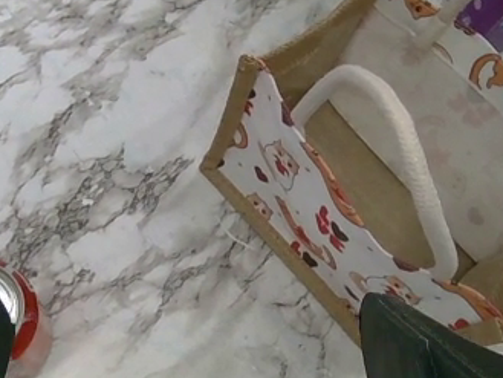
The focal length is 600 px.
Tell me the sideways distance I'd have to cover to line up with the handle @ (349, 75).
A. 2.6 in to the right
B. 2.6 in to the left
A.
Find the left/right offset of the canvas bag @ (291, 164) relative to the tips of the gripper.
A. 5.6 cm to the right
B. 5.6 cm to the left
A.
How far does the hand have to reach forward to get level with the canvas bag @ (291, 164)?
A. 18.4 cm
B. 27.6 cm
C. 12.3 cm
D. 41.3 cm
A.
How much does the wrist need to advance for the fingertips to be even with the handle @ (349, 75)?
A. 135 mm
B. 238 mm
A.
